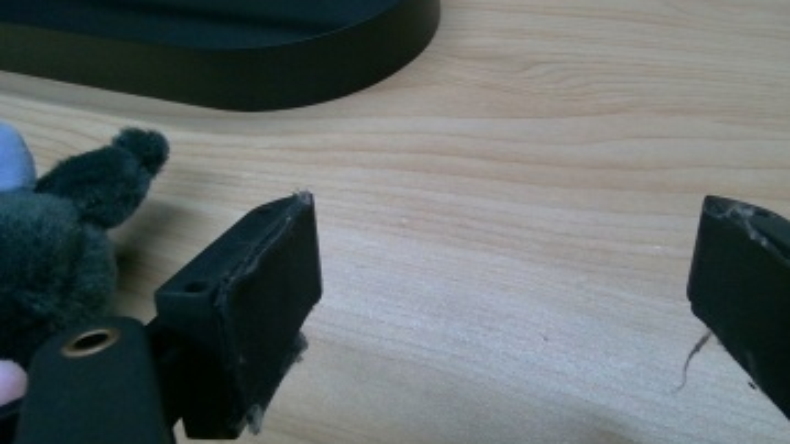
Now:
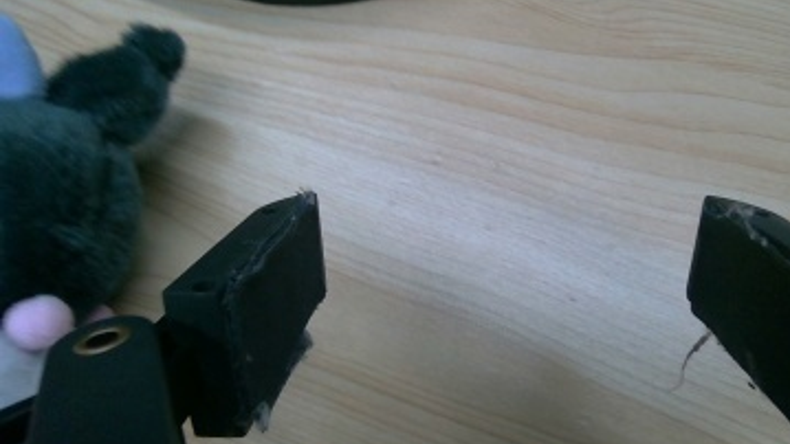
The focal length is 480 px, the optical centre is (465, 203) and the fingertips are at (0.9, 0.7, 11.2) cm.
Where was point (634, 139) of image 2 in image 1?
[594, 183]
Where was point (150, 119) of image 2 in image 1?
[129, 204]
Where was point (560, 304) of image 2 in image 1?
[533, 344]
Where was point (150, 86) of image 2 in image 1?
[131, 175]
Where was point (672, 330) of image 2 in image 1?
[652, 359]
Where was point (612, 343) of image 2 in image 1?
[591, 379]
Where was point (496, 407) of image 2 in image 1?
out of view
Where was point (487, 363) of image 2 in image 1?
[460, 411]
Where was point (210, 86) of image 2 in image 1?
[194, 183]
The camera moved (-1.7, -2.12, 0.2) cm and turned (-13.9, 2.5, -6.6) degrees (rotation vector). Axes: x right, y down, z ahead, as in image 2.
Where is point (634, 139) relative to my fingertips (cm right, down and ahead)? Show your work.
Match in image 1: (594, 183)
Lens distortion: small
Corrected for the turn = (594, 183) rotated by (13.9, -2.5, 6.6) degrees = (584, 78)
Parallax in y = 78 - 139 = -61 px
Pixels from centre = 78 - 203 = -125 px
Depth = (focal length · move down - pixels from centre · move ahead) / parallax = (480 · (-2.12) - (-125) · 0.2) / (-61) = (-1017.6 - (-25)) / (-61) = -992.6 / (-61) = 16.3 cm
Right of the camera = (x - centre x) · depth / focal length = (634 - 465) · 16.3 / 480 = 5.7 cm
Down from the camera = (y - centre y) · depth / focal length = (139 - 203) · 16.3 / 480 = -2.2 cm
Offset = (right, down, depth) - fingertips = (5.7, -2.2, 16.3) - (0.9, 0.7, 11.2) = (4.8, -2.9, 5.1) cm
Between the fingers? no
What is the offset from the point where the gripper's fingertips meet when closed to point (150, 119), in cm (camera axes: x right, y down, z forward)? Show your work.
Match in image 1: (129, 204)
Lens distortion: small
Corrected for the turn = (129, 204) rotated by (13.9, -2.5, 6.6) degrees = (91, 40)
Parallax in y = 40 - 119 = -79 px
Pixels from centre = 40 - 203 = -163 px
Depth = (focal length · move down - pixels from centre · move ahead) / parallax = (480 · (-2.12) - (-163) · 0.2) / (-79) = (-1017.6 - (-32.6)) / (-79) = -985 / (-79) = 12.5 cm
Right of the camera = (x - centre x) · depth / focal length = (150 - 465) · 12.5 / 480 = -8.2 cm
Down from the camera = (y - centre y) · depth / focal length = (119 - 203) · 12.5 / 480 = -2.2 cm
Offset = (right, down, depth) - fingertips = (-8.2, -2.2, 12.5) - (0.9, 0.7, 11.2) = (-9.1, -2.9, 1.3) cm
Between the fingers? no
